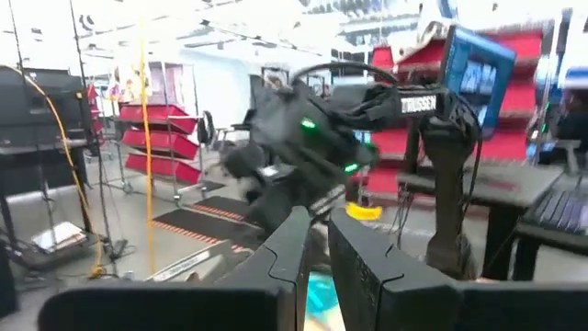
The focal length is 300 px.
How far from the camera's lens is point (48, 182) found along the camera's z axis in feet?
7.510

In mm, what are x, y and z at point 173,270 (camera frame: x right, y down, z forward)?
(-181, 150, 435)

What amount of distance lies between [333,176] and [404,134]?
7.100 ft

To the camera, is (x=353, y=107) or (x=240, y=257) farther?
(x=240, y=257)

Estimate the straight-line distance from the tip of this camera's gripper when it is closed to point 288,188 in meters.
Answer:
0.233

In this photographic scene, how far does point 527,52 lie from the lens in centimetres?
195.1

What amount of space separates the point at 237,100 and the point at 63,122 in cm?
308.6

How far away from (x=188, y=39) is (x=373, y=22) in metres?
2.970

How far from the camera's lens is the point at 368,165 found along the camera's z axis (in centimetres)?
34.1

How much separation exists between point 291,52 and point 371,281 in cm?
552.4

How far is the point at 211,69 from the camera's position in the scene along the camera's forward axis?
4.746 meters

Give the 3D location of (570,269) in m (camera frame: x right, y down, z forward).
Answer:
(1.821, 0.675, 1.961)

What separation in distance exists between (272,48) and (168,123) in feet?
8.458

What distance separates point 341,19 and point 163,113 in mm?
3294

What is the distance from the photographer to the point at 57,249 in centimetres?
222.9

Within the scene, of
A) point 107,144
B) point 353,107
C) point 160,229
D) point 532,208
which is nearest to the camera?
point 353,107

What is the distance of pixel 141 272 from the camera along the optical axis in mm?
2198

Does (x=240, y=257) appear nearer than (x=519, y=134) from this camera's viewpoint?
Yes

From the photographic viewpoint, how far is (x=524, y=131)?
207.6 cm

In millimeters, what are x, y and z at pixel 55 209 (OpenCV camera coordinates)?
(-2227, 377, 2721)

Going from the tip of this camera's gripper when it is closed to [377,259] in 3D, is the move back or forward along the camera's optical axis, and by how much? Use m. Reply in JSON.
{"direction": "back", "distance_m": 0.042}

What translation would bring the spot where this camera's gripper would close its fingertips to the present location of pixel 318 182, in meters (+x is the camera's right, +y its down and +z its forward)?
(0.014, -0.003, 0.220)

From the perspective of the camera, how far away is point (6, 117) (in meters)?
1.915

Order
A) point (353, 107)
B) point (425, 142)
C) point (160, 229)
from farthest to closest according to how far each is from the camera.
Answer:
point (160, 229) → point (425, 142) → point (353, 107)

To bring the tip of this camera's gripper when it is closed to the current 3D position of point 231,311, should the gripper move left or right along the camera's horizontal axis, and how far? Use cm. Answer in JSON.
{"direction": "left", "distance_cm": 1.8}

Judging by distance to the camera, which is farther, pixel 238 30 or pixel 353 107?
pixel 238 30

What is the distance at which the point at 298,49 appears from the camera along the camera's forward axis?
5.175m
